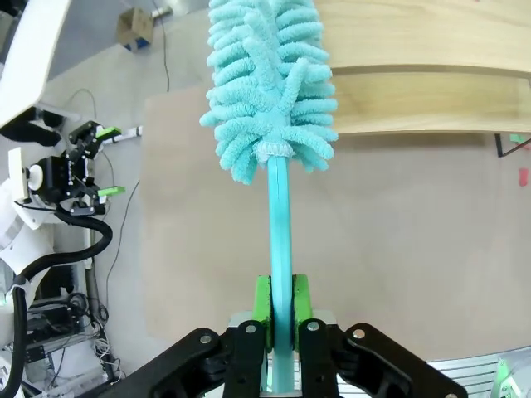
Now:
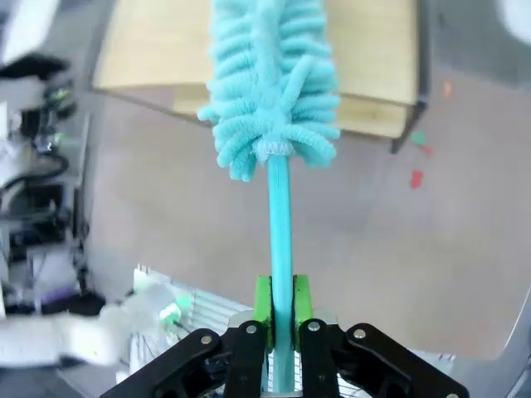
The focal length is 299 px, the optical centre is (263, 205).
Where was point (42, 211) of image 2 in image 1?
[52, 301]
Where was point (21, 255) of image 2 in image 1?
[37, 352]
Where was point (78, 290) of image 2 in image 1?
[106, 381]
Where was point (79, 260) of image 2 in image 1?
[103, 349]
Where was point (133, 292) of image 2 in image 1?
hidden
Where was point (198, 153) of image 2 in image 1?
[291, 198]
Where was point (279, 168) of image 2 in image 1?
moved
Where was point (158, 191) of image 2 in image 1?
[241, 254]
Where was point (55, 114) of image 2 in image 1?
[92, 161]
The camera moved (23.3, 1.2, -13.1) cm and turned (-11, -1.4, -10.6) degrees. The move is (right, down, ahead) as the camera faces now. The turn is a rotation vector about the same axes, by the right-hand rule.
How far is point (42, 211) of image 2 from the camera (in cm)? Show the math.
Match in image 1: (52, 301)
Lens distortion: too large to triangulate
Depth by eye ≈ 179.2 cm
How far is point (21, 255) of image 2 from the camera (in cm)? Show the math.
Match in image 1: (37, 352)
Lens distortion: too large to triangulate
Depth by eye ≈ 158.2 cm
